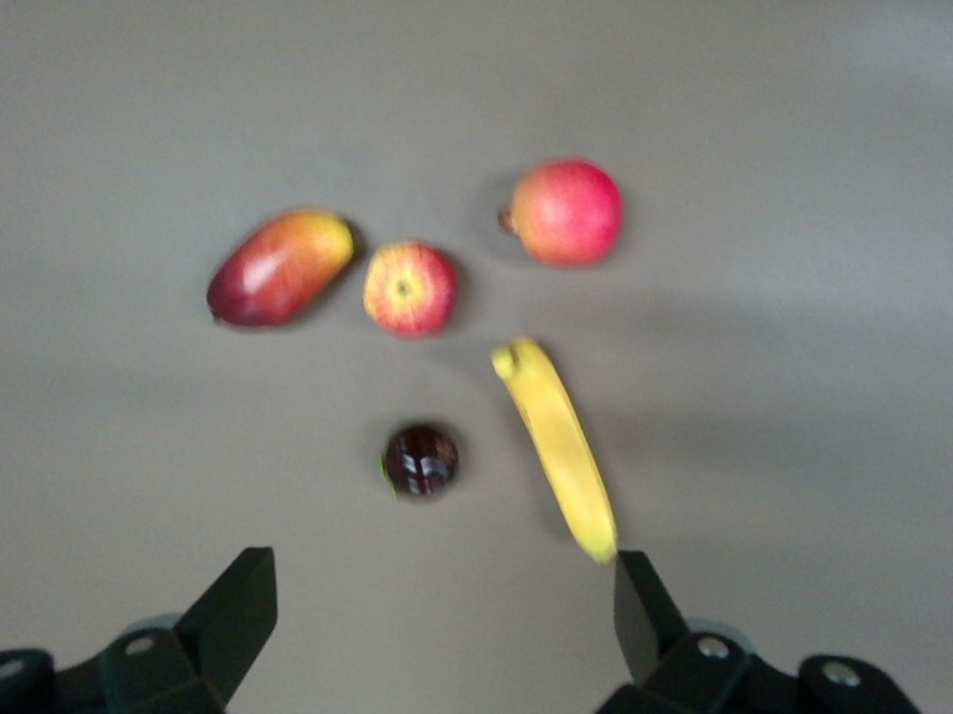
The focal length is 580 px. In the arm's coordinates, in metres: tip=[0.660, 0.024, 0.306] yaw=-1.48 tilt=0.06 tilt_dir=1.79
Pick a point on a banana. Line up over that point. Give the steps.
Banana: pixel (524, 368)
Spot straight below the gripper: (493, 401)
Error right in the picture ≈ 0.026 m
Error up in the picture ≈ 0.035 m
Picture right, in the arm's axes = (cos(yaw), sin(yaw)) = (cos(-1.48), sin(-1.48)) = (0.091, -0.996)
Picture up, in the arm's axes = (-sin(yaw), cos(yaw)) = (0.996, 0.091)
Move = error right · picture right + error up · picture up = 0.026 · (0.091, -0.996) + 0.035 · (0.996, 0.091) = (0.037, -0.023) m
Target = tip + move = (0.660, 0.024) + (0.037, -0.023) = (0.697, 0.001) m
Length of the move = √(0.037² + (-0.023)²) = 0.044 m
Lined up before moving (within 0.02 m)? 0.044 ≥ 0.02, so no
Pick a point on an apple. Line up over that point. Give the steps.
Apple: pixel (411, 278)
Spot straight below the gripper: (493, 401)
Error right in the picture ≈ -0.051 m
Error up in the picture ≈ 0.098 m
Picture right, in the arm's axes = (cos(yaw), sin(yaw)) = (cos(-1.48), sin(-1.48)) = (0.091, -0.996)
Picture up, in the arm's axes = (-sin(yaw), cos(yaw)) = (0.996, 0.091)
Move = error right · picture right + error up · picture up = -0.051 · (0.091, -0.996) + 0.098 · (0.996, 0.091) = (0.093, 0.060) m
Target = tip + move = (0.660, 0.024) + (0.093, 0.060) = (0.753, 0.084) m
Length of the move = √(0.093² + 0.060²) = 0.111 m
Lined up before moving (within 0.02 m)? 0.111 ≥ 0.02, so no
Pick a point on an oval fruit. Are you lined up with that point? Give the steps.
Oval fruit: pixel (300, 249)
Spot straight below the gripper: (493, 401)
Error right in the picture ≈ -0.135 m
Error up in the picture ≈ 0.123 m
Picture right, in the arm's axes = (cos(yaw), sin(yaw)) = (cos(-1.48), sin(-1.48)) = (0.091, -0.996)
Picture up, in the arm's axes = (-sin(yaw), cos(yaw)) = (0.996, 0.091)
Move = error right · picture right + error up · picture up = -0.135 · (0.091, -0.996) + 0.123 · (0.996, 0.091) = (0.110, 0.146) m
Target = tip + move = (0.660, 0.024) + (0.110, 0.146) = (0.770, 0.170) m
Length of the move = √(0.110² + 0.146²) = 0.183 m
Lined up (within 0.02 m)? 0.183 ≥ 0.02, so no
